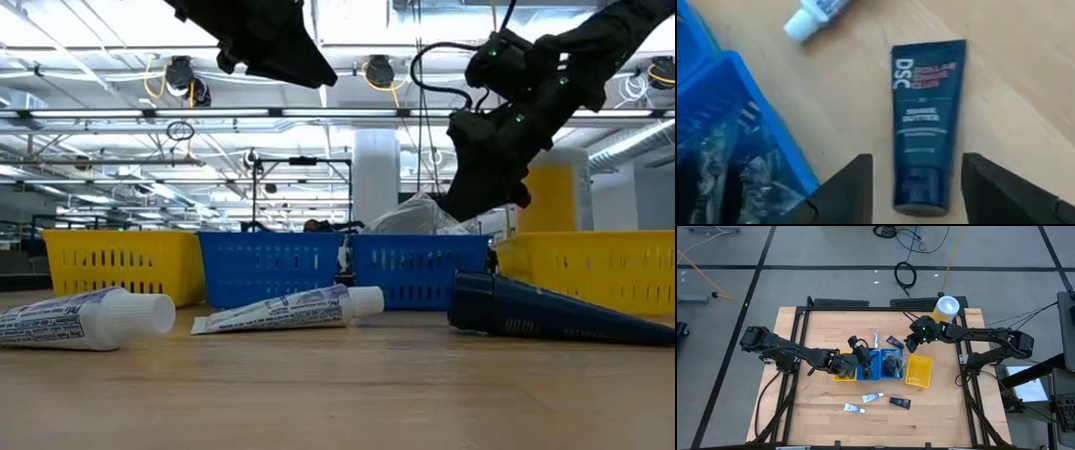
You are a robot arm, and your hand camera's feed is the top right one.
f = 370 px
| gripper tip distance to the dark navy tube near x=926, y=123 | 3.2 inches |
